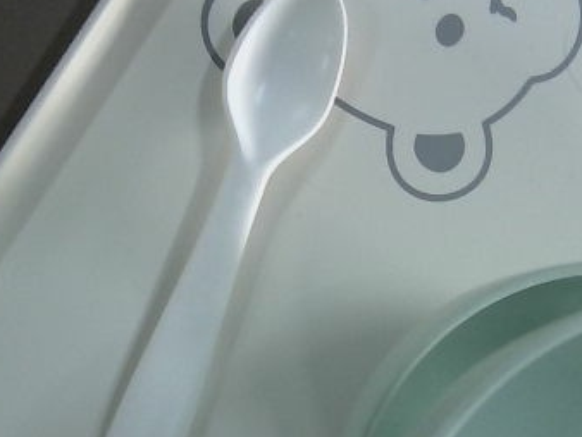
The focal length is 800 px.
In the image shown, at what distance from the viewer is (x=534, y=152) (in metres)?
0.252

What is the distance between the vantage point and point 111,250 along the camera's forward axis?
229 millimetres

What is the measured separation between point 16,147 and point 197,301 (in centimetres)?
6.7

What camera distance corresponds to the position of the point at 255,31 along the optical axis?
0.225 metres

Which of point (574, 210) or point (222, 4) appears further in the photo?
point (574, 210)

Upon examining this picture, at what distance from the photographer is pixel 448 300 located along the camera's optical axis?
0.816 feet

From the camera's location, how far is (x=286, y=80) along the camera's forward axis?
23.1 centimetres

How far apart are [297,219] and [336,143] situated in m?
0.026

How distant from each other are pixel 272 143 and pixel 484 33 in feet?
0.250

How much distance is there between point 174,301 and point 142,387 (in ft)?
0.087

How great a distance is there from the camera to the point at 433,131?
0.807 ft

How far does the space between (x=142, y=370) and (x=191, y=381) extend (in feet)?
0.049

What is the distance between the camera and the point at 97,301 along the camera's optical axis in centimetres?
22.9

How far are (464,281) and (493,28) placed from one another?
79 millimetres

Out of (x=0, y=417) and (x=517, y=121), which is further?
(x=517, y=121)

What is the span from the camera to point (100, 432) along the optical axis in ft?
0.755

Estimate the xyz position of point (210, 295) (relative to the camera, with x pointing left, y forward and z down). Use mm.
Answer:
(23, 234, 22)

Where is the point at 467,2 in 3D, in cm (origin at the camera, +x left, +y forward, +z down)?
(-5.4, 24.7, -6.7)

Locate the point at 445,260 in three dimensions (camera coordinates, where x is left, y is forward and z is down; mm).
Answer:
(-48, 248, 13)

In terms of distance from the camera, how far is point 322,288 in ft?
0.791
